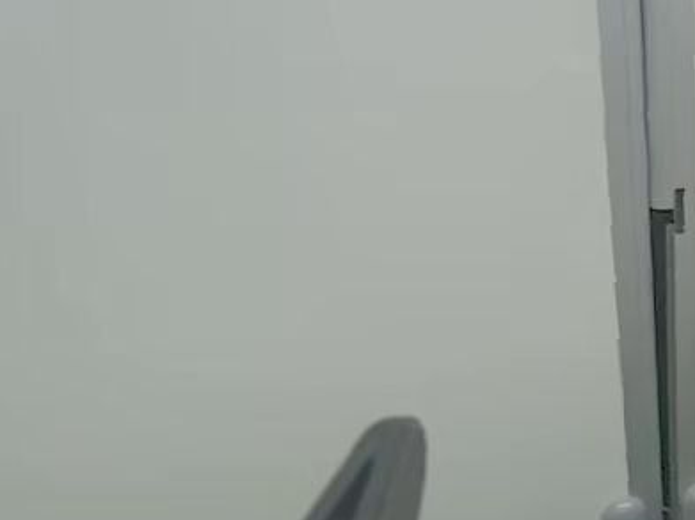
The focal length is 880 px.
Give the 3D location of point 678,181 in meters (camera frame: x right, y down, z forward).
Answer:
(0.245, -0.064, 0.637)

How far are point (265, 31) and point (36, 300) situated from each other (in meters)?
0.245

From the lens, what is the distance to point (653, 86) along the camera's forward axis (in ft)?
2.038

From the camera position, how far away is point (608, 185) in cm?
64.0

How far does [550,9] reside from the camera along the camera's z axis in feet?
2.011

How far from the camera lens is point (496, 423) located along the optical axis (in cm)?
69.4

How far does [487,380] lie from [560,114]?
0.212m

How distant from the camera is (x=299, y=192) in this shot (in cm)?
65.6

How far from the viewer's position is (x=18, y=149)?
26.02 inches

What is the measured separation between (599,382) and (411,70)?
27.7cm

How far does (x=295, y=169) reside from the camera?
65.1 centimetres

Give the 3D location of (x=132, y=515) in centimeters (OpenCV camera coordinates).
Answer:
(-16.1, 19.9, 72.7)

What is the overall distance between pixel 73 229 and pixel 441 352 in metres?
0.260

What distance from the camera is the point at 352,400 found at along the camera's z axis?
692 mm

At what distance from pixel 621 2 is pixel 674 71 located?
0.201 ft

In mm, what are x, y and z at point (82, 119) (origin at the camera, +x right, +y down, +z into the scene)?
(-162, -87, 653)

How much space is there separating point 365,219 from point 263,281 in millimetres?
85

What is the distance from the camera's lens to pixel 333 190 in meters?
0.653
